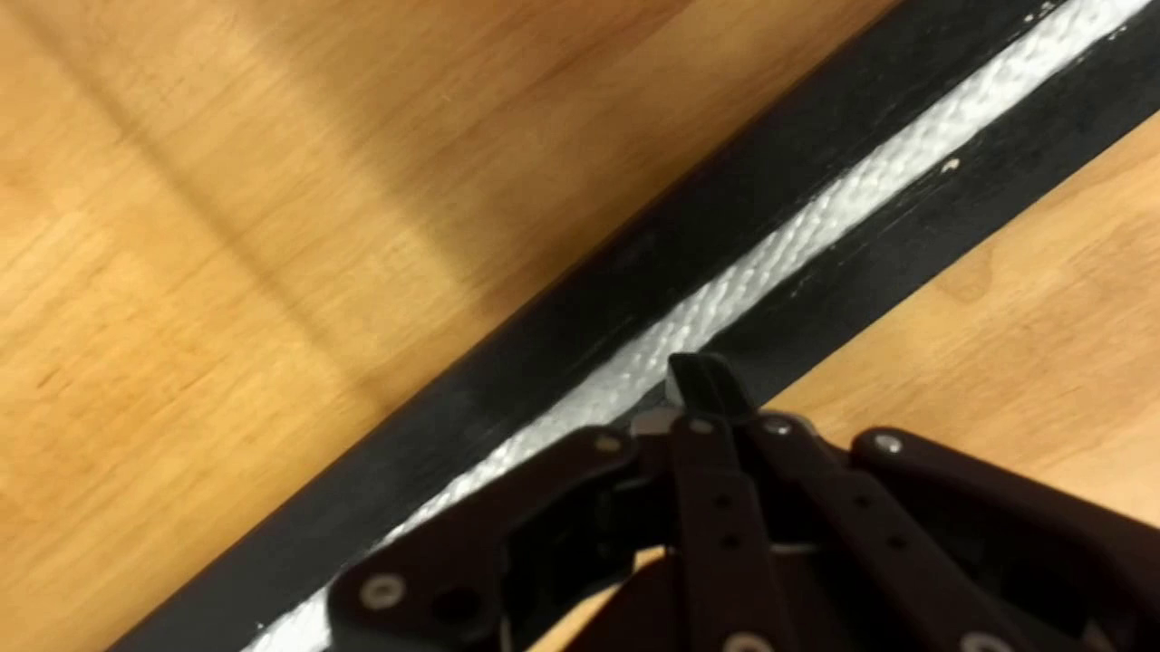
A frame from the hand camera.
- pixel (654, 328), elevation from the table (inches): 2.2
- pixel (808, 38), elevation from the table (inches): 0.0
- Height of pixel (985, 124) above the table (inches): 2.1
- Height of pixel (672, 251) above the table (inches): 2.2
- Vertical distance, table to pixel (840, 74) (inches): 2.2
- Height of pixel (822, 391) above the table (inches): 0.0
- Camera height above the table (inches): 9.5
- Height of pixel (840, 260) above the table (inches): 2.2
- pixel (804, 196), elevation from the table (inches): 2.2
